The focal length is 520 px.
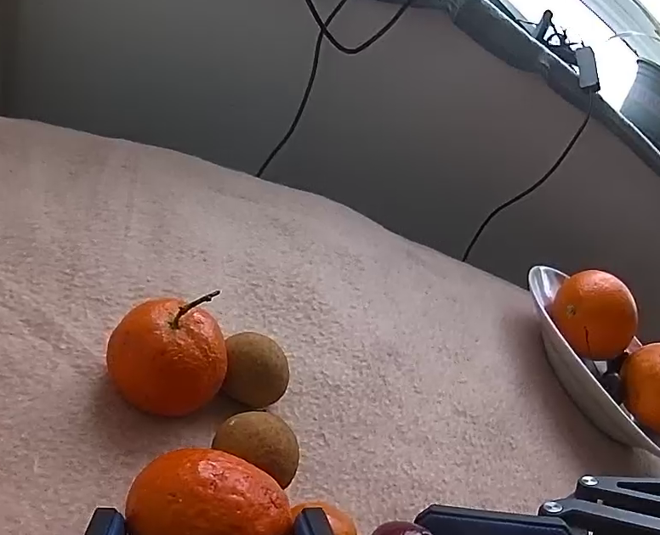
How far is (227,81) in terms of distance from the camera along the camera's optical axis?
0.41 metres

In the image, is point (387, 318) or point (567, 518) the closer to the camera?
point (567, 518)

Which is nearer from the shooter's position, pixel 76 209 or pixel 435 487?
pixel 435 487

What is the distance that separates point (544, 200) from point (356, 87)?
250mm

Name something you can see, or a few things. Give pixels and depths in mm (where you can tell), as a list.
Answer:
- stemmed mandarin (167, 357): 141 mm
- white dish (595, 389): 269 mm
- large mandarin (208, 522): 96 mm
- small kumquat (336, 525)

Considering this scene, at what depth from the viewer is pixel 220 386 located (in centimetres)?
15.8

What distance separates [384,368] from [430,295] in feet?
0.31

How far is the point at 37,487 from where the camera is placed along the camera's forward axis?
11.0cm

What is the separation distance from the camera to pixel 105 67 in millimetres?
388

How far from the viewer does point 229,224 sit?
0.26 meters

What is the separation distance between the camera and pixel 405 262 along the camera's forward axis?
1.074ft

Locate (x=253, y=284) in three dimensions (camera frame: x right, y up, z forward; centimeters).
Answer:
(-3.4, -0.8, 23.2)

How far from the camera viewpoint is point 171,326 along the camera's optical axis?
5.75 inches

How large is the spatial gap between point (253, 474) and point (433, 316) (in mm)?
198

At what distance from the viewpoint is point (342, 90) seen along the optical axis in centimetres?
44.0

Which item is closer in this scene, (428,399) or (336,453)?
(336,453)

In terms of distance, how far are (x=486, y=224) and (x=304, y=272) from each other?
1.145 feet

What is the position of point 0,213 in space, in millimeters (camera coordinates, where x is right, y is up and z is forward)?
(-135, 29, 189)
